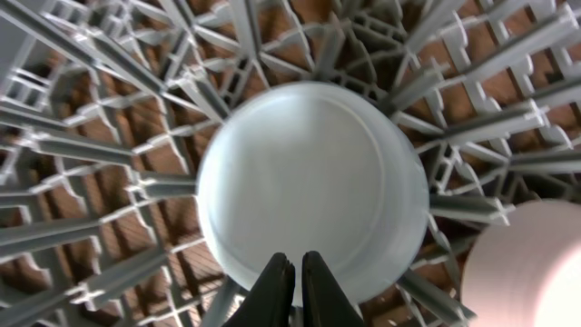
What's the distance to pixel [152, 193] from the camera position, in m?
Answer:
0.136 m
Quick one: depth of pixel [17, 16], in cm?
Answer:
15.2 cm
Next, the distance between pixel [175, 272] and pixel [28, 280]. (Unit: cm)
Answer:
10.4 cm
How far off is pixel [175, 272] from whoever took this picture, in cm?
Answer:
21.6 cm
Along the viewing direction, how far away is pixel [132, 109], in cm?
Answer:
22.3 cm
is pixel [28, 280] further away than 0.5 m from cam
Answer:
no
